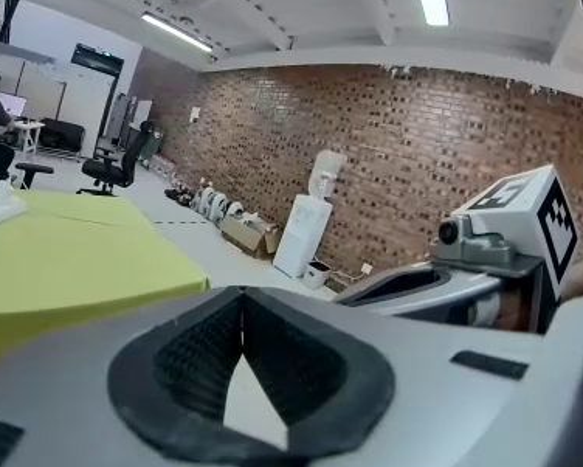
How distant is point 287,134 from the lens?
2.79 meters

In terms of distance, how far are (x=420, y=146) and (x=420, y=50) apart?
3.371 ft

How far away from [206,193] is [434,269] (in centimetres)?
336.5

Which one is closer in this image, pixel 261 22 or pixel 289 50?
pixel 261 22

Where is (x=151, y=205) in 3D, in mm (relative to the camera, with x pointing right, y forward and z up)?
(-1854, 2751, 308)

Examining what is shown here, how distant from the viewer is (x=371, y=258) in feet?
7.72

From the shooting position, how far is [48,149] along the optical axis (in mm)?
2485

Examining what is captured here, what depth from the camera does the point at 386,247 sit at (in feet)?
7.43

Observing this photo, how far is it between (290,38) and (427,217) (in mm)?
2906

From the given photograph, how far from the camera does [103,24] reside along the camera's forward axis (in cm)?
191.2

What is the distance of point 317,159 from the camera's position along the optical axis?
7.726ft

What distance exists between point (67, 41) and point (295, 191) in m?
7.80

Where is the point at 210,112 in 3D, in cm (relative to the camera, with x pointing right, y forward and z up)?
(-140.1, 358.2, 212.6)

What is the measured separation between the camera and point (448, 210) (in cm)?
195.0

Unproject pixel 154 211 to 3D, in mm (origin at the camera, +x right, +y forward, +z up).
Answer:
(-1719, 2636, 215)

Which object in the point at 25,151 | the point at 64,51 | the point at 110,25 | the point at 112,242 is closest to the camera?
the point at 112,242

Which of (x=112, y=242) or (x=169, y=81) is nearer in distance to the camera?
(x=112, y=242)

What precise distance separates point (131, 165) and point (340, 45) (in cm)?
290.5

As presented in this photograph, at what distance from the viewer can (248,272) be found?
2290 mm

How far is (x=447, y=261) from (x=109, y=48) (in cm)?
882.2

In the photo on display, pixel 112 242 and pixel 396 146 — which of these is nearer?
pixel 112 242

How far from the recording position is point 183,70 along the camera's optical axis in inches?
161.98

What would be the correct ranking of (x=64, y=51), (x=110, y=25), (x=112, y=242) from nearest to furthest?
(x=112, y=242) < (x=110, y=25) < (x=64, y=51)
